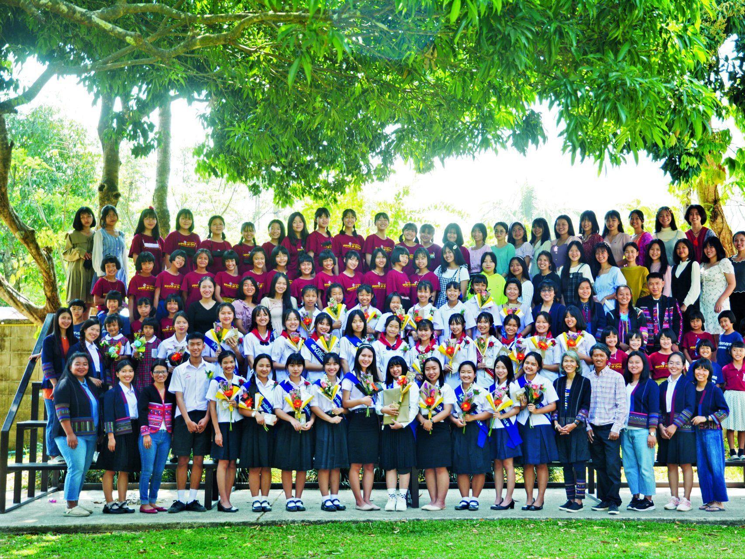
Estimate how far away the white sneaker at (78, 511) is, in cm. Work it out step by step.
Edges: (63, 511), (90, 513)
True size across the line of sight ≈ 25.4 cm
Size in pixels = √((90 − 63)² + (513 − 511)²) = 27 px
Focal length ≈ 760 px
Distance from the camera = focal length × true size / size in pixels = 760 × 25.4 / 27 = 715.0 cm
